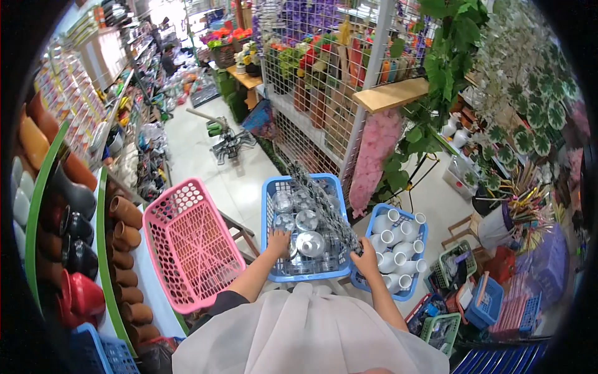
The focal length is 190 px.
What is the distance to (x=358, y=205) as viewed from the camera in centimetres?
94.9

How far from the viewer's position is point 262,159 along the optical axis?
6.052 feet

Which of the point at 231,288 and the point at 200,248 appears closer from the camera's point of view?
the point at 231,288

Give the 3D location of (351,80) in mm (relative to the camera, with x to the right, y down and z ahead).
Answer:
(178, -387, 616)

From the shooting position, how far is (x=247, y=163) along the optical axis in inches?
71.83

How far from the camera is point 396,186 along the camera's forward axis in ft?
3.22

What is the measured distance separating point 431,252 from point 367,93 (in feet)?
5.20

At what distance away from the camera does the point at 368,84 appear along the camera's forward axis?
495mm

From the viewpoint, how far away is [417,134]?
0.55 metres

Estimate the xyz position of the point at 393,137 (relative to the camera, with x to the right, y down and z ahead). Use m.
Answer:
(0.343, -0.180, 0.649)

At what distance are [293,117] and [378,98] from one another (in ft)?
2.38

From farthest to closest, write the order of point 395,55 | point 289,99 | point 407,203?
point 407,203 → point 289,99 → point 395,55

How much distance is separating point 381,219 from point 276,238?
48.8cm

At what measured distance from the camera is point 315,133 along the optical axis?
40.22 inches

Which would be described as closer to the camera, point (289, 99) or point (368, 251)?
point (368, 251)

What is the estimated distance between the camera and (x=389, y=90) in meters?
0.51

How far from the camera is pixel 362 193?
0.87 m

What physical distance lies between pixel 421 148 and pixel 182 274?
1.12m

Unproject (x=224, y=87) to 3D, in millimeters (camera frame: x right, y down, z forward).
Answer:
(-1081, -1345, 2217)

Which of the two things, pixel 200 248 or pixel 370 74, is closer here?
pixel 370 74

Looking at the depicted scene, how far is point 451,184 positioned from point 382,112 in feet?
5.89

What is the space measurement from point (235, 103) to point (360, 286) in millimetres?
2049

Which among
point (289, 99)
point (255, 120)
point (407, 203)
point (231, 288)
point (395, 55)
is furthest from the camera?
point (407, 203)
